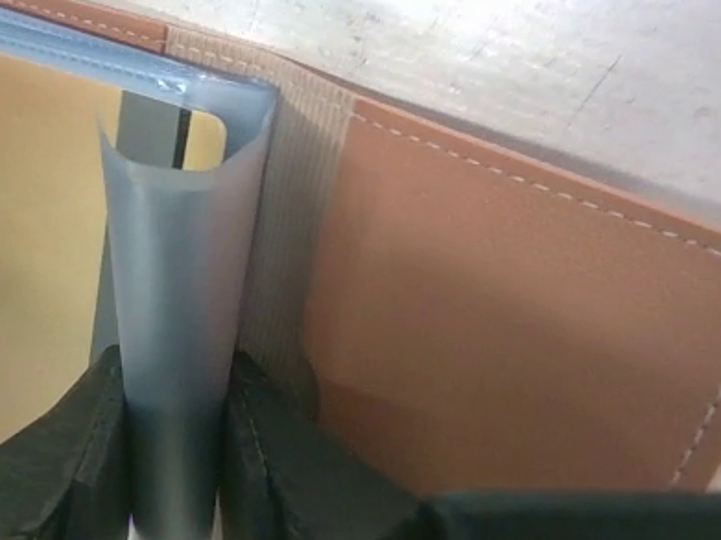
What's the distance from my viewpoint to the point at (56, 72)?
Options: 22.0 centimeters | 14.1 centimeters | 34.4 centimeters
14.1 centimeters
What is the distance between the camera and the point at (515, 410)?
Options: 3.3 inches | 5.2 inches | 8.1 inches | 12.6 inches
5.2 inches
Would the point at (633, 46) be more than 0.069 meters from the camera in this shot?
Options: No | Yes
Yes
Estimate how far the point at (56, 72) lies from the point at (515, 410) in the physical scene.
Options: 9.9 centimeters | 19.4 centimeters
9.9 centimeters
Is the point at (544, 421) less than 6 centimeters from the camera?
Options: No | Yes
No
